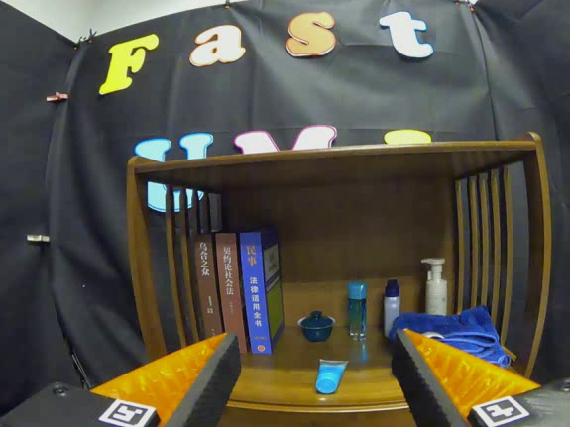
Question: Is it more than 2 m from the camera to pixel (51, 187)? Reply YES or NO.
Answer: NO

